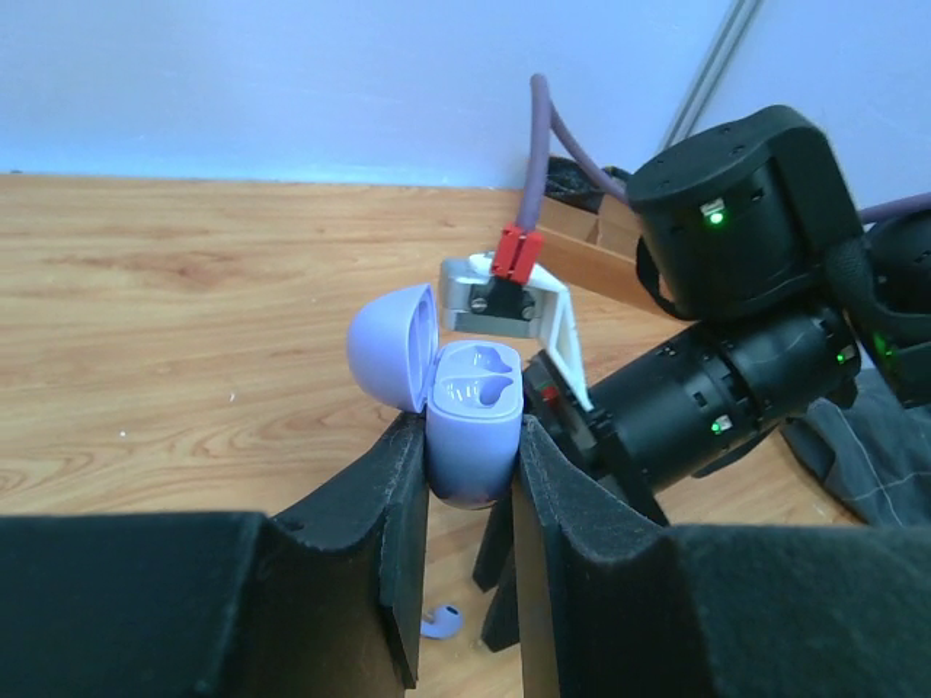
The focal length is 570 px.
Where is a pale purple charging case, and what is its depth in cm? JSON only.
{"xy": [467, 381], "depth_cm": 12.0}
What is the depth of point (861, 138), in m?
0.72
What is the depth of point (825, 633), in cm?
3.0
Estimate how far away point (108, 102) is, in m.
0.50
